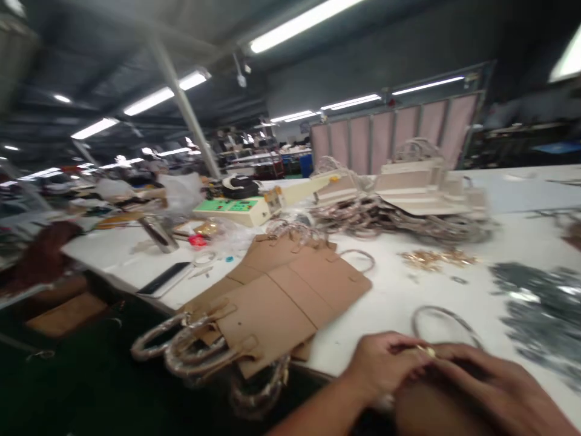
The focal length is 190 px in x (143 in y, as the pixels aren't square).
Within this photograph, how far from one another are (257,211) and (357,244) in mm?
480

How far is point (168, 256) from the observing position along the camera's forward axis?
0.822 m

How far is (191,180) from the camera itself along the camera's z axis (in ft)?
3.209

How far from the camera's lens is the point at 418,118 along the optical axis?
2.706m

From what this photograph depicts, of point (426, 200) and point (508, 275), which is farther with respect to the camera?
point (426, 200)

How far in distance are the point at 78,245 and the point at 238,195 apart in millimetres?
1209

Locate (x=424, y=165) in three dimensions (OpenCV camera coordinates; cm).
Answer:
(50.7, -26.5, 76.8)

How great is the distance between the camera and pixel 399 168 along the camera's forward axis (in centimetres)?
76.8

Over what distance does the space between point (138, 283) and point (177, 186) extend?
2.059 ft

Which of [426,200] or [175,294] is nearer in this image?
[175,294]

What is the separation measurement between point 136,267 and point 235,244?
466 millimetres

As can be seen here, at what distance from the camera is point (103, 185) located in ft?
6.569

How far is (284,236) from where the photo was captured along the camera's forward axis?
2.097ft

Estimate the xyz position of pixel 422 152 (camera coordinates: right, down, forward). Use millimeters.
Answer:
(480, -321, 741)

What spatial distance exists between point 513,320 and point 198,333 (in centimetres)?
60.1

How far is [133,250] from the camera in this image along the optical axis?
94.7 centimetres

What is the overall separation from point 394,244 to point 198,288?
2.245 ft

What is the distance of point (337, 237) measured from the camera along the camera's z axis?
0.734 meters

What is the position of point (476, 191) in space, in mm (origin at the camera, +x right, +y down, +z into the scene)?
(768, -145, 851)

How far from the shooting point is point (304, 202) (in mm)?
1060
